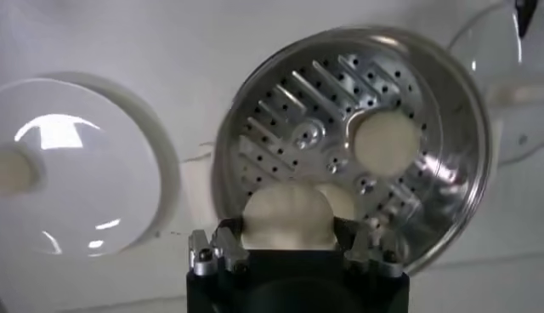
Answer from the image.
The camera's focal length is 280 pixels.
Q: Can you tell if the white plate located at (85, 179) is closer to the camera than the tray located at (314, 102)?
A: No.
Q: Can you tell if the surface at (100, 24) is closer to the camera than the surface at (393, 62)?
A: No.
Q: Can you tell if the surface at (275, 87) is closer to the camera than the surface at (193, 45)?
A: Yes.
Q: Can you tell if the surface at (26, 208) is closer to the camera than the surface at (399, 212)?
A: No.
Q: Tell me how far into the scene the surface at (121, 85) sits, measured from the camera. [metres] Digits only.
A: 0.449
